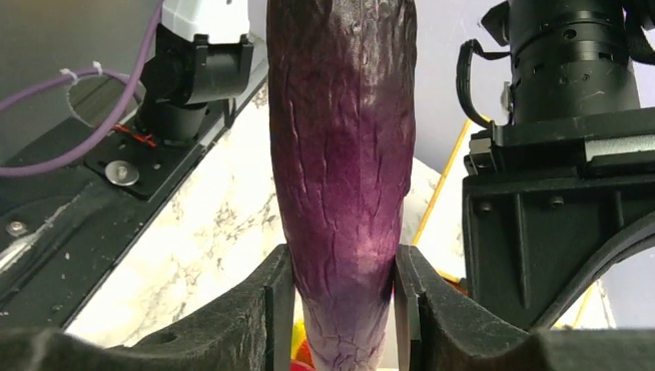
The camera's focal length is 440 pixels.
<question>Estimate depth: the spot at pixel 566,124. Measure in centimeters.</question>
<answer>16.7 cm.</answer>
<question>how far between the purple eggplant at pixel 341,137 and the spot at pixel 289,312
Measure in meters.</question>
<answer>0.050 m.</answer>
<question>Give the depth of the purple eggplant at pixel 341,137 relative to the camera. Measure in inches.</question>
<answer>4.3 in.</answer>
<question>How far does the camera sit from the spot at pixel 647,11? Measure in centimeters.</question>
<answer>18.3 cm.</answer>
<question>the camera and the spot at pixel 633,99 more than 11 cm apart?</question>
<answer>Yep.</answer>
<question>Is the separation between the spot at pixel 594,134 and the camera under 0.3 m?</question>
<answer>Yep.</answer>
